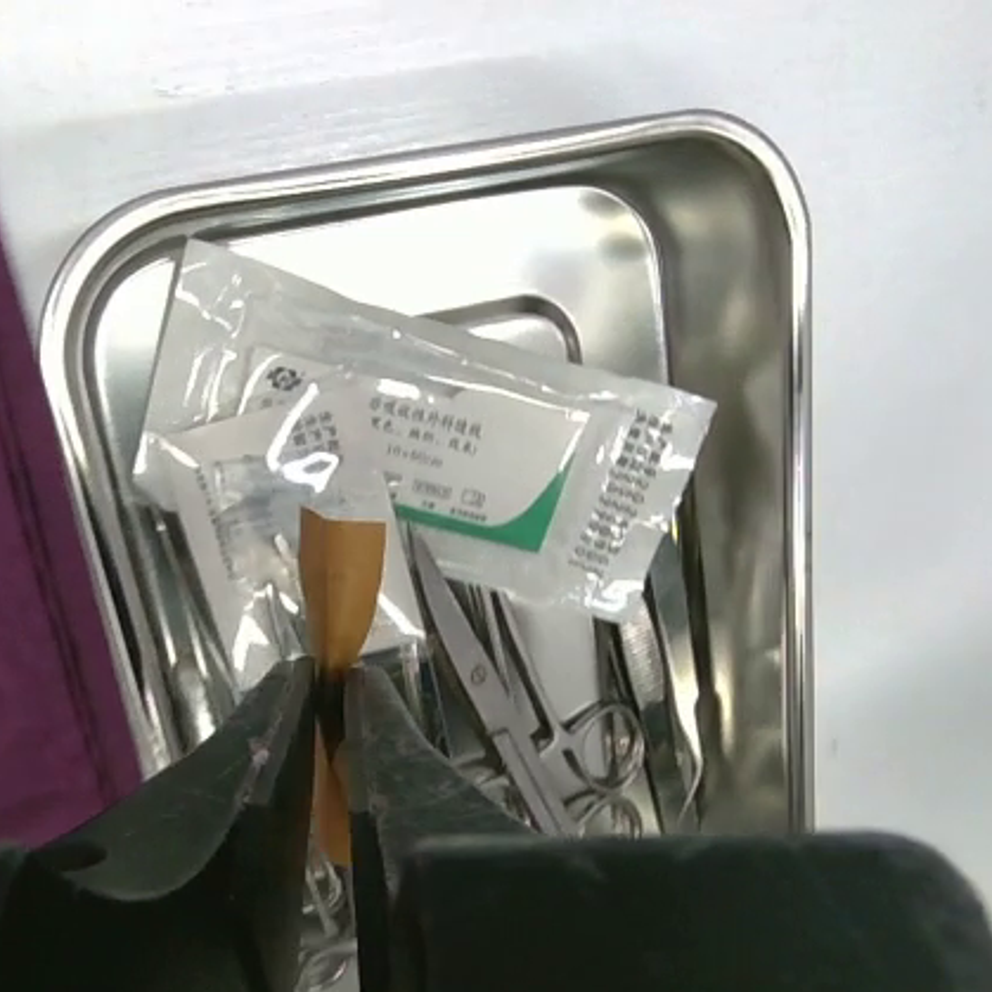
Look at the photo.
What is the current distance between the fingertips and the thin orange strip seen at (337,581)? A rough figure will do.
0.02 m
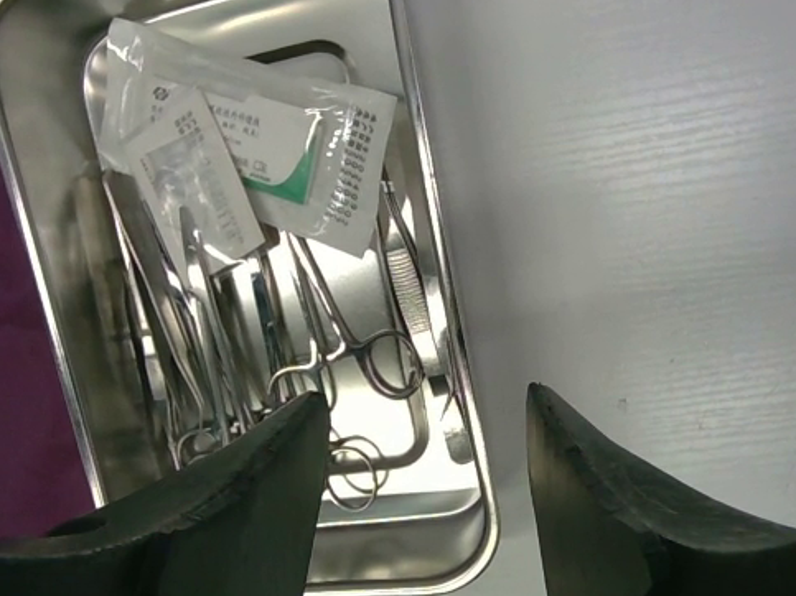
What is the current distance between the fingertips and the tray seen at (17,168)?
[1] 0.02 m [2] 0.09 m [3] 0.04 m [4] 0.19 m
[4]
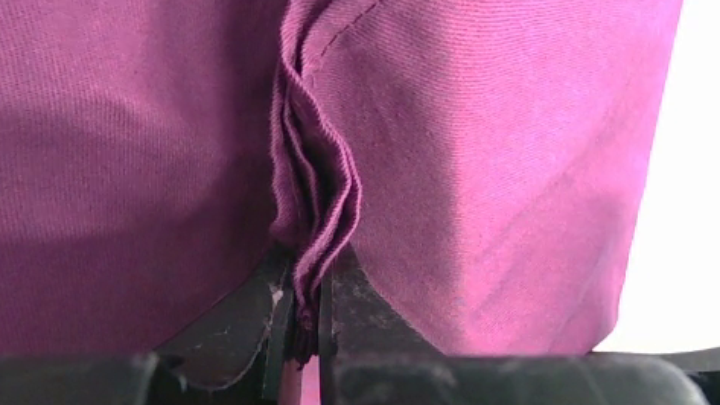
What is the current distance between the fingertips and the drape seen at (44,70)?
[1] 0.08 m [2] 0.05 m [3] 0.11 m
[1]
